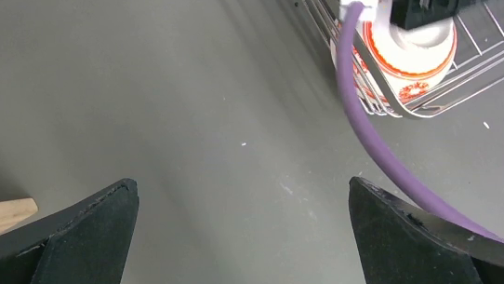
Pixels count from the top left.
The horizontal offset in the image from the tool tip to the dish rack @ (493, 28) is 26.4 centimeters to the right.
Along where the gripper points, the separation between its tips and the dish rack is 25.5 centimeters.
